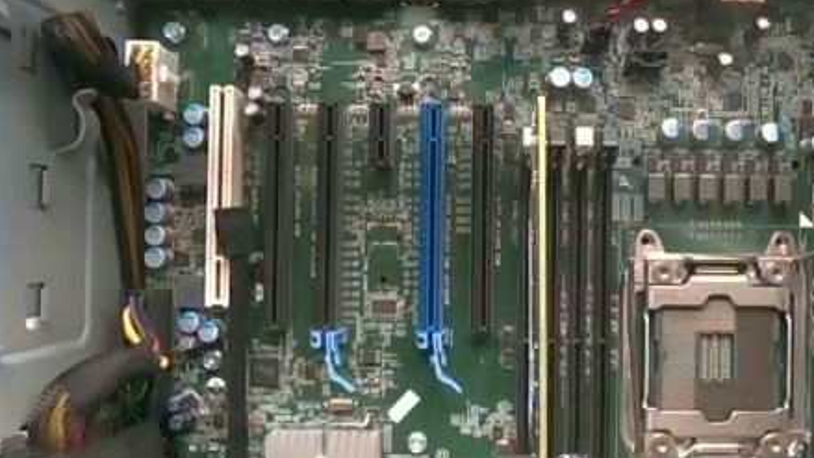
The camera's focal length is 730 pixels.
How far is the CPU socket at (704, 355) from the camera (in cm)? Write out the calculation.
Physical span: about 7.8 cm
Edges: (622, 357), (808, 354)
Span in the image = sqrt((808 - 622)^2 + (357 - 354)^2) = 186 px
Distance from the camera = focal length * physical span / span in the image = 730 * 7.8 / 186 = 30.6 cm
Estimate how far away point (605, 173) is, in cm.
29.5
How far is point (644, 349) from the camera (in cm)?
29.6
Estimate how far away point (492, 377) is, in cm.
29.6
